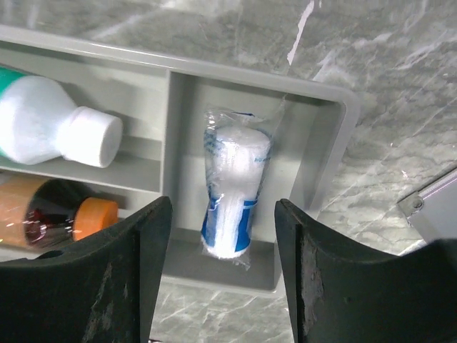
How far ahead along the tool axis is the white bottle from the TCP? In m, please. ~0.018 m
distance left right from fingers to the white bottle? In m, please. left by 0.088 m
